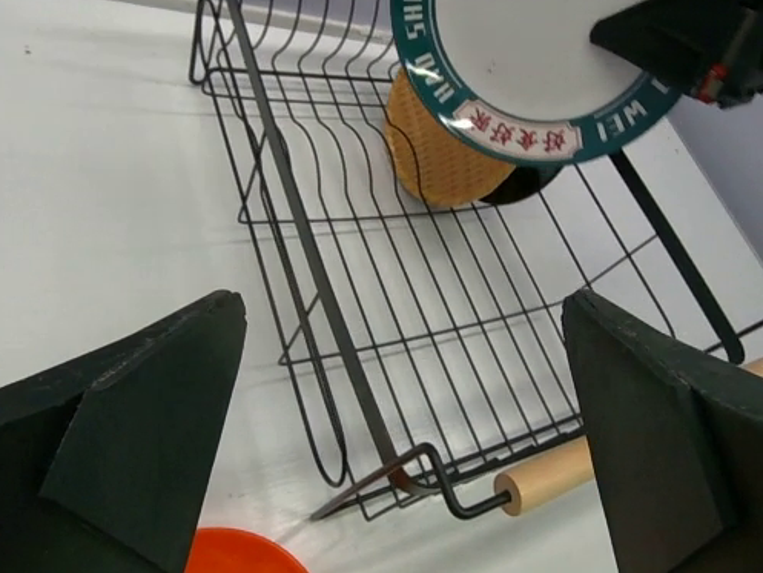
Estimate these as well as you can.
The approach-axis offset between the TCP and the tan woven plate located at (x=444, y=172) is 30.7 centimeters.
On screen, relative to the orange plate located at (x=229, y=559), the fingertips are higher.
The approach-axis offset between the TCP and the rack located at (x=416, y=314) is 18.7 centimeters.
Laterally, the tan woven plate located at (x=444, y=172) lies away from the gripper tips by 2.3 centimeters right.
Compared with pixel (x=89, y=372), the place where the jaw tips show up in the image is higher.
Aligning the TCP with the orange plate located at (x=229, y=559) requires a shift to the left.
